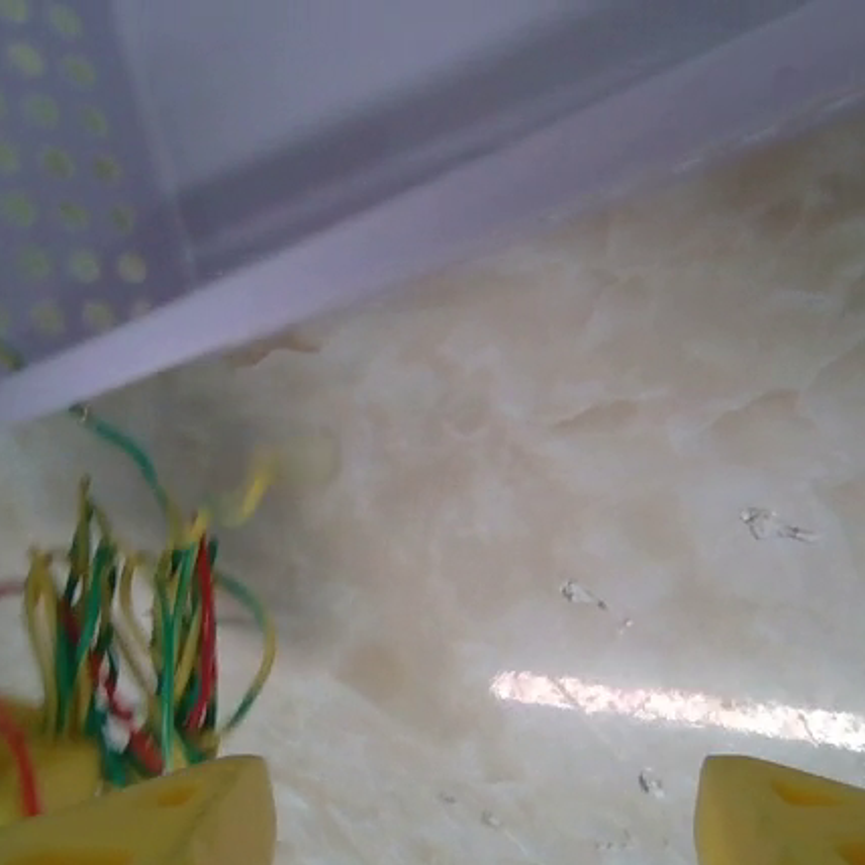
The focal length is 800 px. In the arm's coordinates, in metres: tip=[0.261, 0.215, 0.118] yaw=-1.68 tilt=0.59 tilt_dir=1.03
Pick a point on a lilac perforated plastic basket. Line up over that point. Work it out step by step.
Lilac perforated plastic basket: at (138, 186)
Spot straight below the gripper: (729, 556)
Offset right in the picture ≈ -0.182 m
Offset up in the picture ≈ 0.096 m
Picture right, in the arm's axes = (cos(yaw), sin(yaw)) = (cos(-1.68), sin(-1.68)) = (-0.109, -0.994)
Picture up, in the arm's axes = (-sin(yaw), cos(yaw)) = (0.994, -0.109)
Move = offset right · picture right + offset up · picture up = -0.182 · (-0.109, -0.994) + 0.096 · (0.994, -0.109) = (0.115, 0.170) m
New position = tip + move = (0.261, 0.215) + (0.115, 0.170) = (0.376, 0.385) m
Length of the move = √(0.115² + 0.170²) = 0.205 m
Already lined up (within 0.02 m)? 0.205 ≥ 0.02, so no
